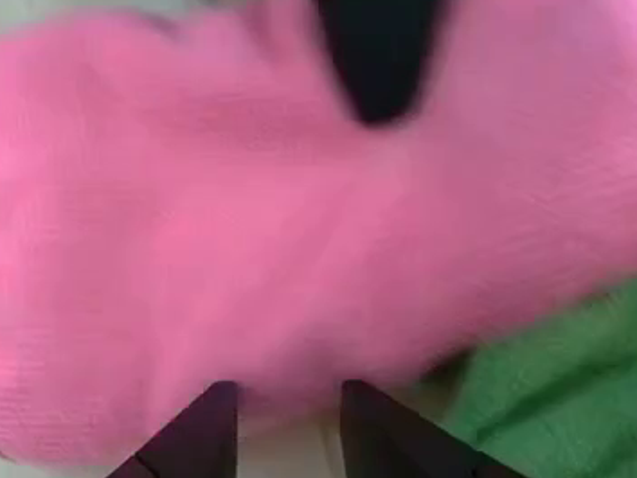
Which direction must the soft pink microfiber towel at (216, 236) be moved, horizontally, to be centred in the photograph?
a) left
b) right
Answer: b
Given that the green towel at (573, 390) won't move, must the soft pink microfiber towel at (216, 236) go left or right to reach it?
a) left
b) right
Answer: b
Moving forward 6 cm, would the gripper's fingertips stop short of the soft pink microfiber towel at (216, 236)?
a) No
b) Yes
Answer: a
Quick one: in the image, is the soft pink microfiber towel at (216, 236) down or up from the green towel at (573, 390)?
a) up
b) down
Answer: a
